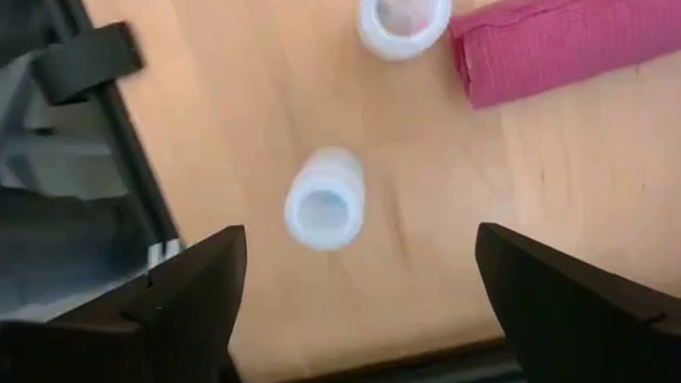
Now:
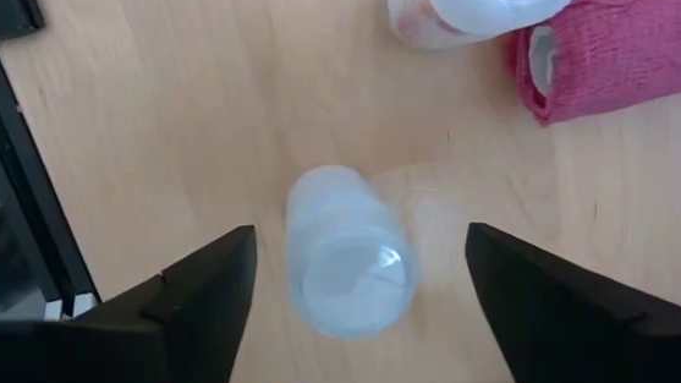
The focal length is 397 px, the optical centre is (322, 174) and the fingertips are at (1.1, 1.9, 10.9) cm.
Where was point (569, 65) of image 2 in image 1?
[477, 69]
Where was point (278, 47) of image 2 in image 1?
[288, 65]
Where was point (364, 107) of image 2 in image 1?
[353, 103]
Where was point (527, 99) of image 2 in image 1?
[468, 92]
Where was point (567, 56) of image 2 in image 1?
[475, 63]
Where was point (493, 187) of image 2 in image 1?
[455, 158]
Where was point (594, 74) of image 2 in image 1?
[497, 73]
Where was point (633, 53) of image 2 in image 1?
[523, 57]
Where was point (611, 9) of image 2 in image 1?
[502, 28]
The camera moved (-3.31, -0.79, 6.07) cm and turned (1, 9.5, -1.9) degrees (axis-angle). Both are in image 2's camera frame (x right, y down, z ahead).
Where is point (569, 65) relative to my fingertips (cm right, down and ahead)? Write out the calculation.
Match in image 1: (477, 69)
Lens distortion: small
With the camera's turn undone = (477, 69) rotated by (-1, -9.5, 1.9) degrees = (408, 85)
Shift in x = 408 − 569 = -161 px
Pixels from centre = 408 − 322 = 86 px
Depth = (focal length × move right − pixels from centre × move ahead) ÷ shift = (397 × (-3.31) − 86 × 6.07) ÷ (-161) = (-1314.07 − 522.02) ÷ (-161) = -1836.09 ÷ (-161) = 11.4 cm
Right of the camera = (x − centre x) × depth ÷ focal length = (569 − 322) × 11.4 ÷ 397 = 7.1 cm
Down from the camera = (y − centre y) × depth ÷ focal length = (65 − 174) × 11.4 ÷ 397 = -3.1 cm
From the fingertips = (right, down, depth) − fingertips = (7.1, -3.1, 11.4) − (1.1, 1.9, 10.9) = (6.0, -5.0, 0.5) cm
Between the fingers? no
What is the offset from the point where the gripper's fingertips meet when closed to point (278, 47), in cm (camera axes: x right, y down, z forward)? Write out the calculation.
Match in image 1: (288, 65)
Lens distortion: small
With the camera's turn undone = (288, 65) rotated by (-1, -9.5, 1.9) degrees = (224, 67)
Shift in x = 224 − 278 = -54 px
Pixels from centre = 224 − 322 = -98 px
Depth = (focal length × move right − pixels from centre × move ahead) ÷ shift = (397 × (-3.31) − (-98) × 6.07) ÷ (-54) = (-1314.07 − (-594.86)) ÷ (-54) = -719.21 ÷ (-54) = 13.3 cm
Right of the camera = (x − centre x) × depth ÷ focal length = (278 − 322) × 13.3 ÷ 397 = -1.5 cm
Down from the camera = (y − centre y) × depth ÷ focal length = (47 − 174) × 13.3 ÷ 397 = -4.3 cm
From the fingertips = (right, down, depth) − fingertips = (-1.5, -4.3, 13.3) − (1.1, 1.9, 10.9) = (-2.6, -6.2, 2.4) cm
Between the fingers? no
